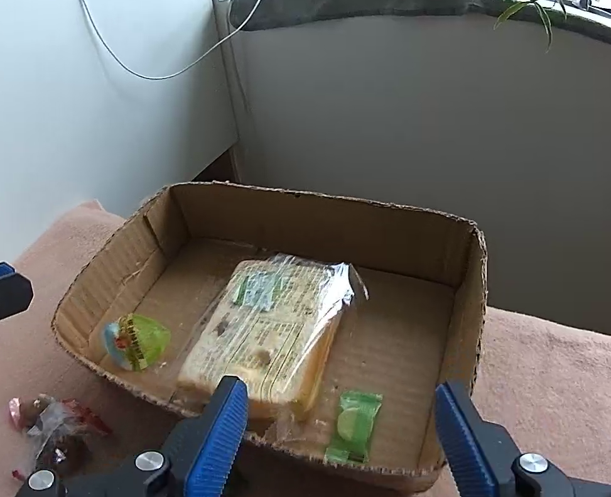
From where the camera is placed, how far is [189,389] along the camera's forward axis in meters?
0.21

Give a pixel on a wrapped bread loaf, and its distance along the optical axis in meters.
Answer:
[265,323], 0.220 meters

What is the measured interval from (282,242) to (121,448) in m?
0.20

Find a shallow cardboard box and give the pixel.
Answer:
[465, 293]

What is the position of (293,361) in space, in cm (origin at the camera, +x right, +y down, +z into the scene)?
(-0.7, 5.9, 19.6)

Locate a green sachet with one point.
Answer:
(356, 426)

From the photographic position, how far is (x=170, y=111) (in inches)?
24.64

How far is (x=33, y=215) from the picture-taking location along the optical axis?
426mm

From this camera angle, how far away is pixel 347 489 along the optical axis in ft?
0.60

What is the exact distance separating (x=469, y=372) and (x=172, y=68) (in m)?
0.65

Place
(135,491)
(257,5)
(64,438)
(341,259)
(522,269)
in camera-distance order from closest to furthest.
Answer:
1. (135,491)
2. (64,438)
3. (341,259)
4. (257,5)
5. (522,269)

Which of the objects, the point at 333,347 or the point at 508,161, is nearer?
the point at 333,347

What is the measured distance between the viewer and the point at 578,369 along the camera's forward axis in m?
0.21

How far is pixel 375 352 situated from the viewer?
0.800ft

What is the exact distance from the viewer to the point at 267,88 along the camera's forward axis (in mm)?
716

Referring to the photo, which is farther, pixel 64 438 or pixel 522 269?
pixel 522 269

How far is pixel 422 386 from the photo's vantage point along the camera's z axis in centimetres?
22.1

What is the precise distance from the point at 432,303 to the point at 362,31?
500mm

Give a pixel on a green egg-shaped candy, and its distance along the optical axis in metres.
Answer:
[137, 339], 0.242 metres

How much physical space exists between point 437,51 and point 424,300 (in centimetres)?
45.8

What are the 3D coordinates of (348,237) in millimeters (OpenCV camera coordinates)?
(32, -9, 286)
